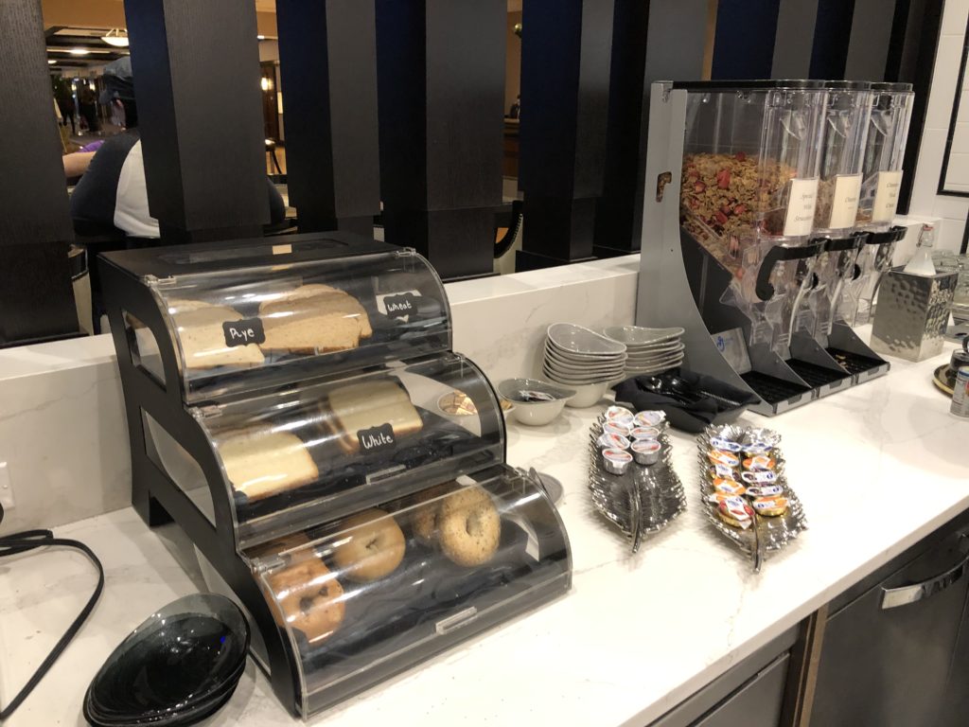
Operator: Compute the real length of the three-tier bread display case at (325, 453). Report lengths in meters.
Robot: Roughly 0.56 m.
Operator: how wide would u say the three-tier bread display case at (325, 453) is
Report lengths in meters.
Robot: Roughly 0.37 m.
Operator: What depth would a depth sensor at the camera report for the bagel at (309, 598) (meters)?
Robot: Roughly 1.16 m.
Operator: Which has the larger distance to the camera, the clear acrylic dome lid at (411, 576) or the leaf-shaped metal basket at (761, 525)?
Robot: The leaf-shaped metal basket.
Operator: Looking at the picture, what's the actual width of the bagel at (309, 598) (meters)?
Robot: Roughly 0.08 m.
